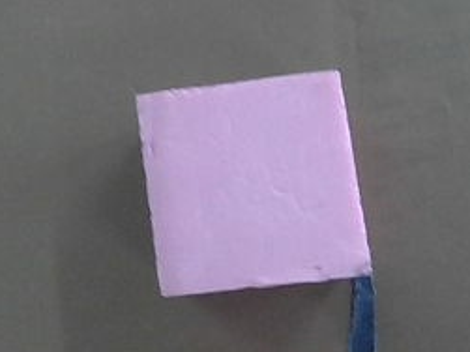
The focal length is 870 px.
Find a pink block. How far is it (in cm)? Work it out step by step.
Location: (255, 199)
Edges: (148, 198), (354, 171)
Apparent size = sqrt((354 - 148)**2 + (198 - 171)**2) = 208 px
Actual size ~ 6.6 cm
Depth = focal length * actual size / apparent size = 870 * 6.6 / 208 = 27.6 cm
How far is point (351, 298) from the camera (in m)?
0.33
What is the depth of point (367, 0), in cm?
34.3
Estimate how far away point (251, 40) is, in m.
0.34
